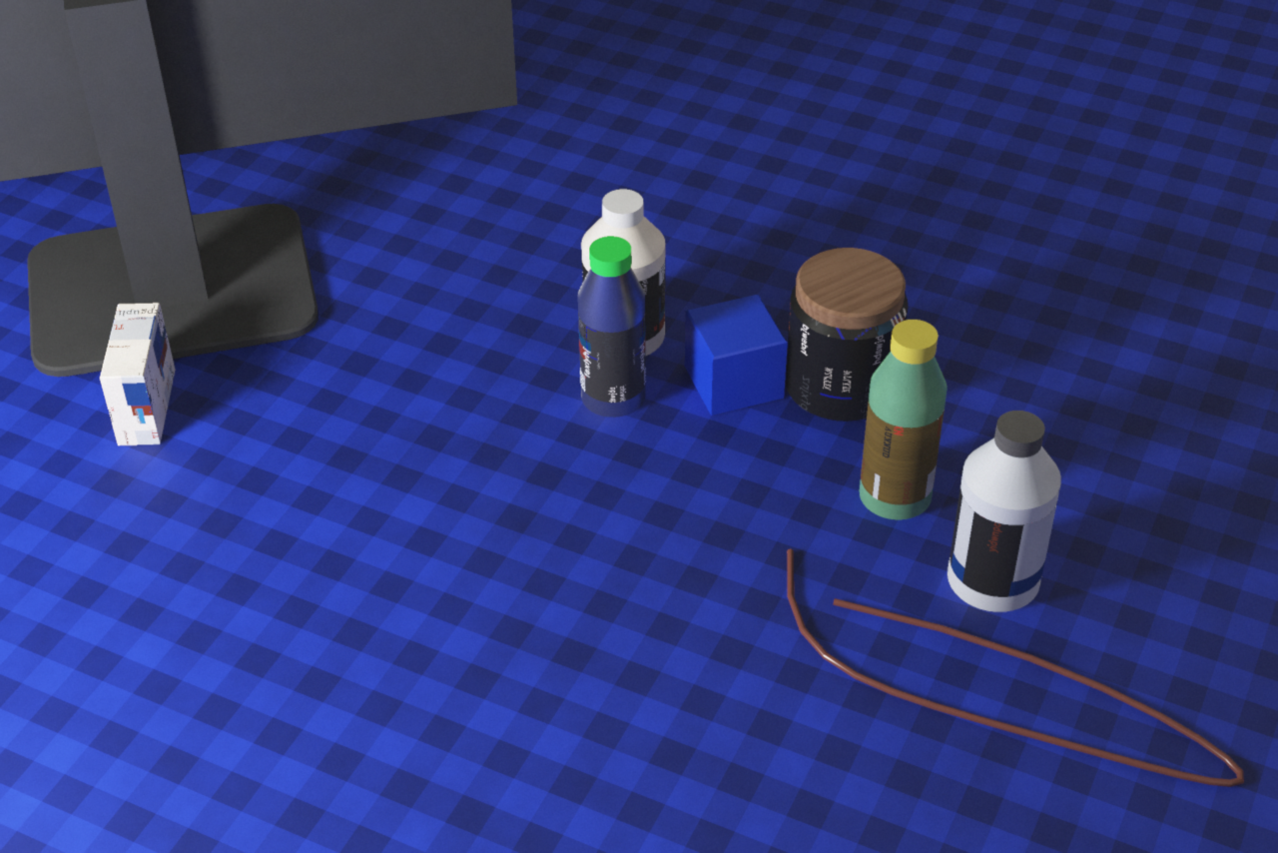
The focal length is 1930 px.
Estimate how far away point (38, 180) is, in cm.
165.2
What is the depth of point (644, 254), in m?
1.422
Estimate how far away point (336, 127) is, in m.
1.474
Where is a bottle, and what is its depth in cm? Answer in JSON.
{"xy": [1004, 516], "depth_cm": 123.2}
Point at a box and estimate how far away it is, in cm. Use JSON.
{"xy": [138, 374], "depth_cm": 137.1}
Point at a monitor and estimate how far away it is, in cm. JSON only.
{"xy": [204, 97], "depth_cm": 142.8}
